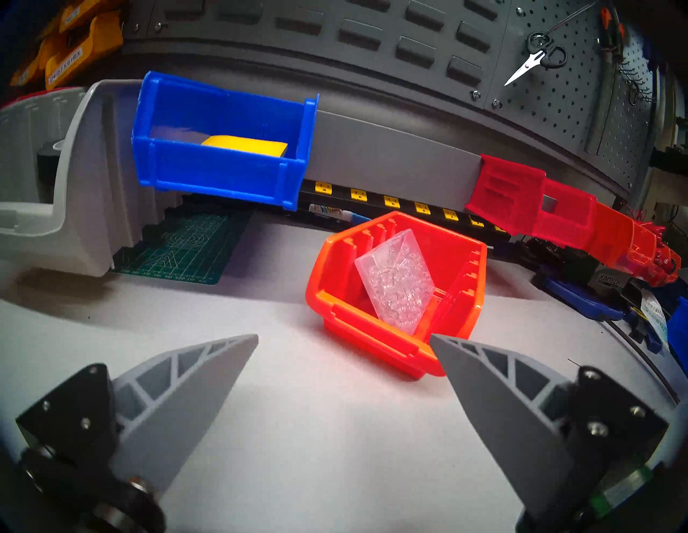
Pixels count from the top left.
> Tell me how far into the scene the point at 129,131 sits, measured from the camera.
about 5.9 inches
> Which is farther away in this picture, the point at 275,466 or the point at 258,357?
the point at 258,357
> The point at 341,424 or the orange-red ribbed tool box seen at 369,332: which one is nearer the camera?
the point at 341,424
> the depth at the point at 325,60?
about 11.4 inches
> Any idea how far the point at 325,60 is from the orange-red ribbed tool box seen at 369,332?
about 12.7 inches
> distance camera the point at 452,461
about 5.1 inches
